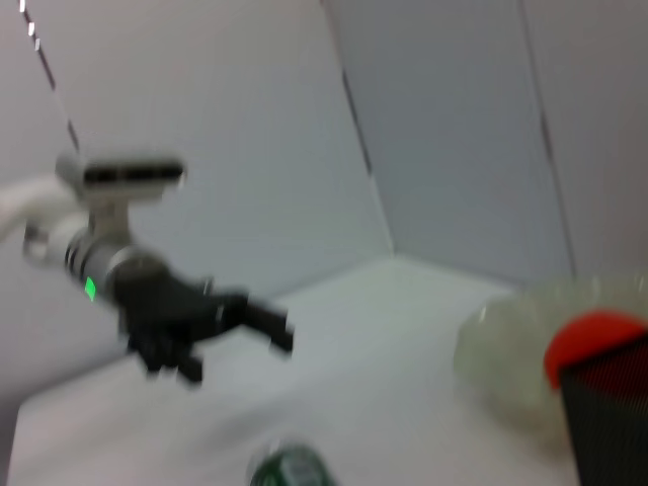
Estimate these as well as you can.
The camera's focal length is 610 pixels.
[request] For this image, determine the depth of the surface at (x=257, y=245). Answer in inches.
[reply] 36.8
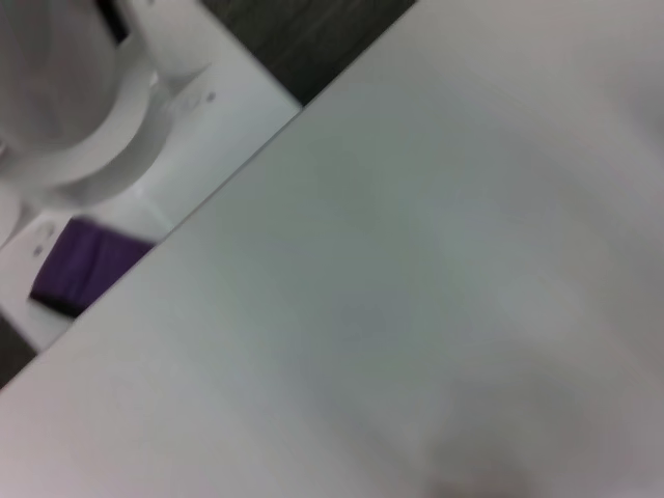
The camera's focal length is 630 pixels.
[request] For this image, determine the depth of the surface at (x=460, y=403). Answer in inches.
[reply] 8.3
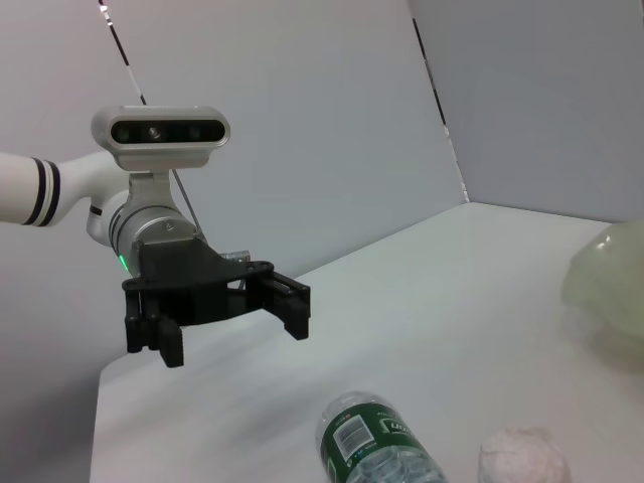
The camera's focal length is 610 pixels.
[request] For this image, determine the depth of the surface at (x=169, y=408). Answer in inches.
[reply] 24.6
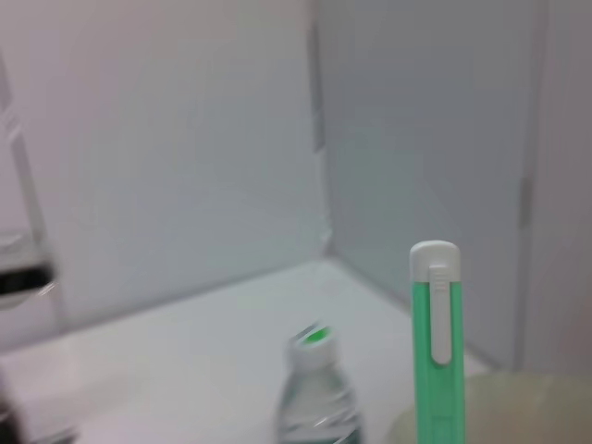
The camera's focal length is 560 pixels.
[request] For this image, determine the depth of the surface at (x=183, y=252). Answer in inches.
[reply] 31.8
